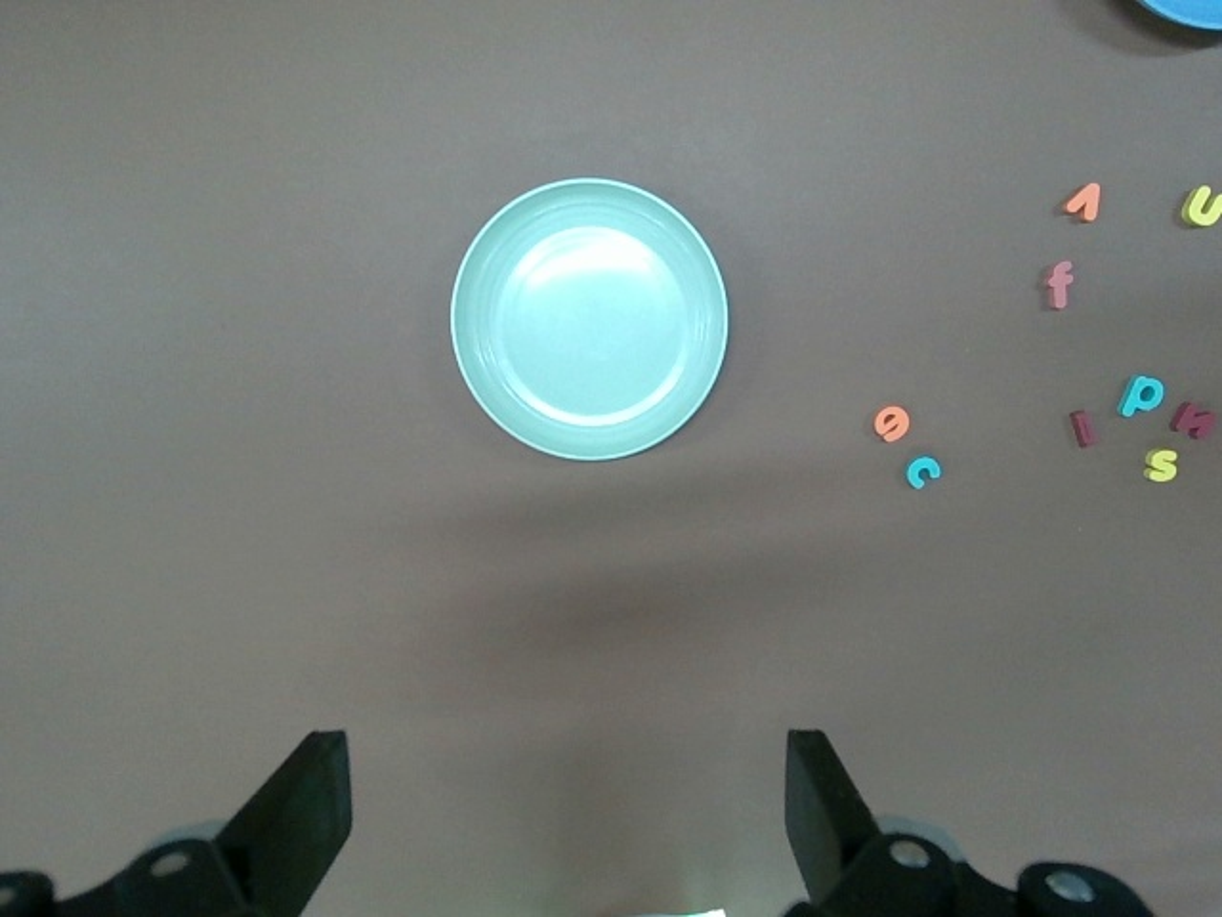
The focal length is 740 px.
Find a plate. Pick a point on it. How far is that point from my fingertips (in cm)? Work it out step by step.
Where the fingertips would meet: pixel (570, 746), depth ≈ 16.4 cm
Plate: pixel (587, 310), depth ≈ 54.2 cm
Forward = object depth - fingertip depth = 54.2 - 16.4 = 37.8 cm
Right of the fingertips ≈ -1.1 cm
Down from the fingertips ≈ -17.7 cm
Distance = sqrt(forward^2 + right^2 + down^2) = sqrt(37.8^2 + (-1.1)^2 + (-17.7)^2) = 41.8 cm
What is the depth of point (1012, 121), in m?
0.517
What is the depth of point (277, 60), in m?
0.518
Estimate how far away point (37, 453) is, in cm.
57.7
